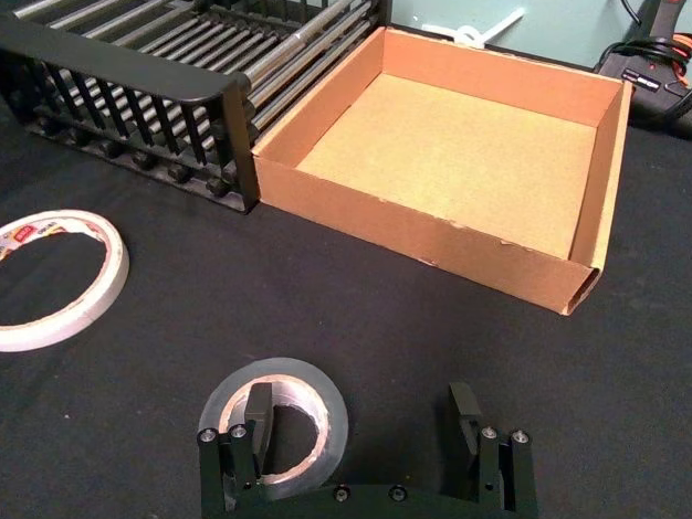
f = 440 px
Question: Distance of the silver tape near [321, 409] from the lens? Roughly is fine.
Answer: Roughly 7 inches.

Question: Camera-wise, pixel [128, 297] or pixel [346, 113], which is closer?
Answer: Pixel [128, 297].

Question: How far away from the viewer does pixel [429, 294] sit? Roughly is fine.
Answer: Roughly 10 inches.

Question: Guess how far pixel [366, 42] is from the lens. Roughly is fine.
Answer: Roughly 14 inches.

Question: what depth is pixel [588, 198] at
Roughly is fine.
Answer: Roughly 11 inches.

